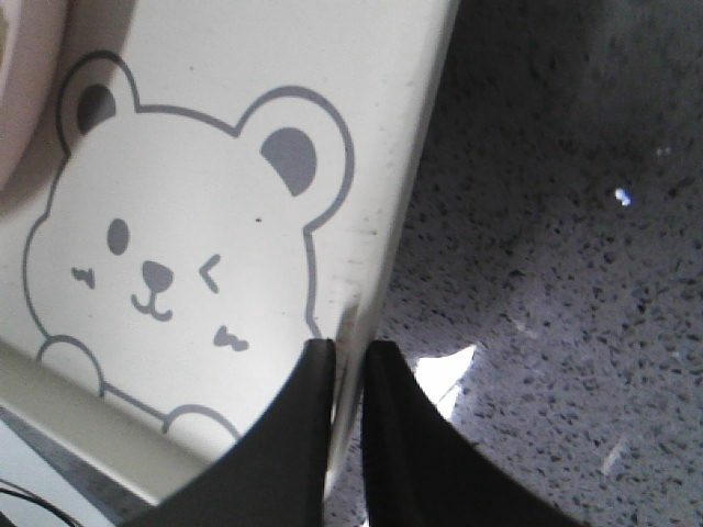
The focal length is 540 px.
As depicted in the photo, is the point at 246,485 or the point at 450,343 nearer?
the point at 246,485

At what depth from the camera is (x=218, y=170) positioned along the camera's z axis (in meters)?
0.147

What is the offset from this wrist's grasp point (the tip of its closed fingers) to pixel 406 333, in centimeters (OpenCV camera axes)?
(1.8, -0.2, 5.7)

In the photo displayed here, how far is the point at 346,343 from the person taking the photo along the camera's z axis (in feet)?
0.421

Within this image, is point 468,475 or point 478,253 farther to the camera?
point 478,253

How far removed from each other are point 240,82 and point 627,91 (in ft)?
0.332

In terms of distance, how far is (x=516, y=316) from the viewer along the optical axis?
0.161 m

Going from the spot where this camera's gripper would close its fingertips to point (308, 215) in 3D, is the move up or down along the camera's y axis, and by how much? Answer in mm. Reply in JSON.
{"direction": "up", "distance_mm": 38}

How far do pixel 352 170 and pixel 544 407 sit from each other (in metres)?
0.091

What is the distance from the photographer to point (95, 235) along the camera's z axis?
0.167 metres

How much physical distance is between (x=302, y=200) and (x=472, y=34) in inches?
2.91

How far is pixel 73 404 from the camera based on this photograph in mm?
167

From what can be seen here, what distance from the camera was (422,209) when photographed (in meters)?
0.172

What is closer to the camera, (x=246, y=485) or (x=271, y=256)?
(x=246, y=485)

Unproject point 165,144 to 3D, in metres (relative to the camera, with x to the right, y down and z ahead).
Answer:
(-0.053, -0.029, 0.154)

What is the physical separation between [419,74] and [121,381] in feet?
0.404

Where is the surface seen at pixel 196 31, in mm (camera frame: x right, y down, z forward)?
(-42, -58, 145)

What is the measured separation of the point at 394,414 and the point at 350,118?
73 millimetres

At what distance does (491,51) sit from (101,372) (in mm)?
152

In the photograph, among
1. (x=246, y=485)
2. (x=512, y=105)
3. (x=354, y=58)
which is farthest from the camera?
(x=512, y=105)

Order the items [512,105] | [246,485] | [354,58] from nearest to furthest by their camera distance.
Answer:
[246,485] → [354,58] → [512,105]

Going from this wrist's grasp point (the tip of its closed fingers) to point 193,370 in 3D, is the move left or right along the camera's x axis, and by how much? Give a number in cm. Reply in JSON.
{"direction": "left", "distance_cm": 4.5}

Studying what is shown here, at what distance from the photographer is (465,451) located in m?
0.076

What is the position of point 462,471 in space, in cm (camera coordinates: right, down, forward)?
(1.4, 2.9, 7.0)

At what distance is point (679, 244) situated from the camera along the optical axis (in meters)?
0.141

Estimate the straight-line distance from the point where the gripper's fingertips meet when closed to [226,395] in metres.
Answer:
0.046

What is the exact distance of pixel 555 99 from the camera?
0.497ft
